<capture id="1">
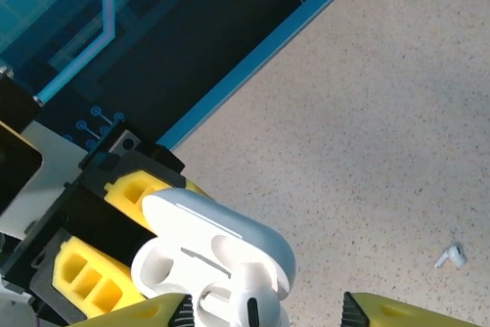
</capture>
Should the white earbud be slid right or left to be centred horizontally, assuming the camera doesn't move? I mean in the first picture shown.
left
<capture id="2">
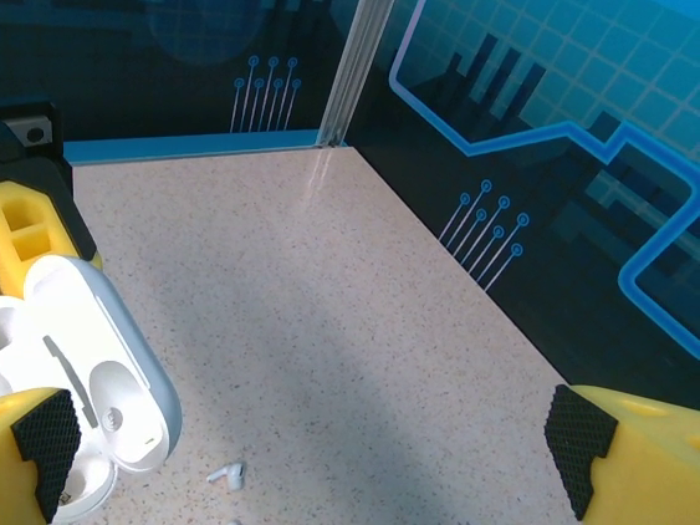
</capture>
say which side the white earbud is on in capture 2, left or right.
left
